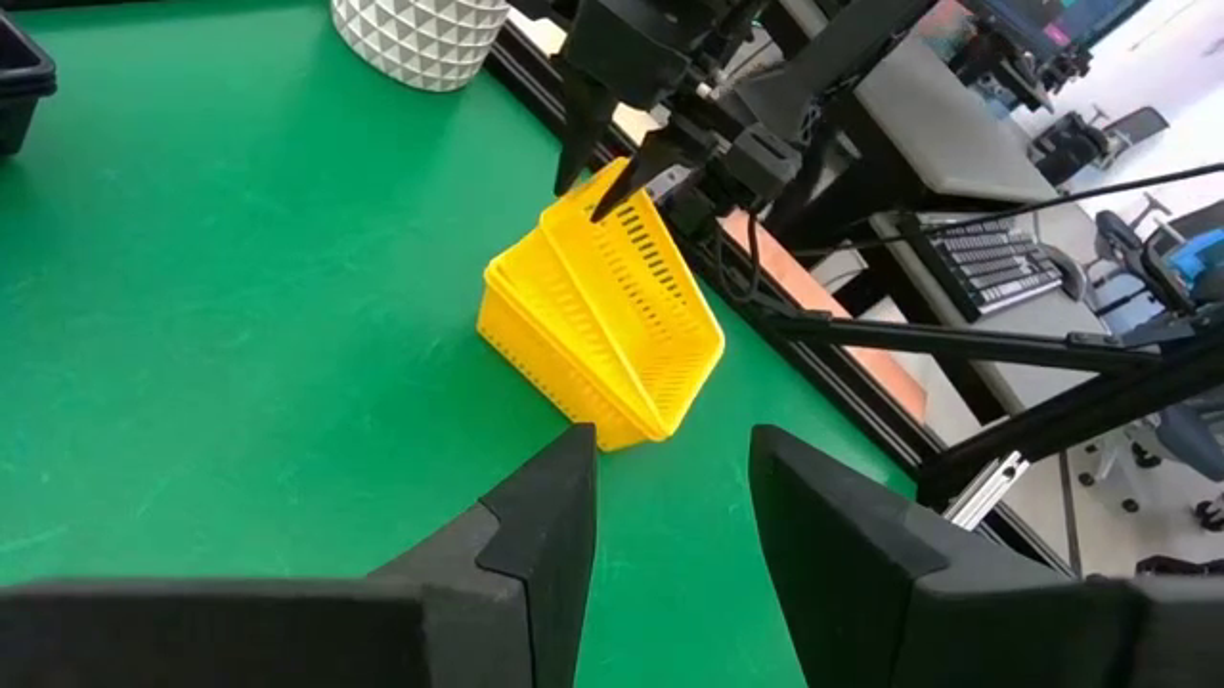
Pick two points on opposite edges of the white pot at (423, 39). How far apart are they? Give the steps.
True size ≈ 11.3 cm
Edges: (350, 45), (490, 45)
Size in pixels = 490 − 350 = 140 px
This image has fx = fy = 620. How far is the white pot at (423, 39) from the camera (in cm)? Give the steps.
Depth = focal length × true size ÷ size in pixels = 620 × 11.3 ÷ 140 = 50.0 cm
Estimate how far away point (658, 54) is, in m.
0.272
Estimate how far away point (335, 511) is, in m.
0.317
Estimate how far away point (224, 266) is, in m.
0.353
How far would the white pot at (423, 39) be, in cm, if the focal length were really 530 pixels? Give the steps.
Depth = focal length × true size ÷ size in pixels = 530 × 11.3 ÷ 140 = 42.8 cm
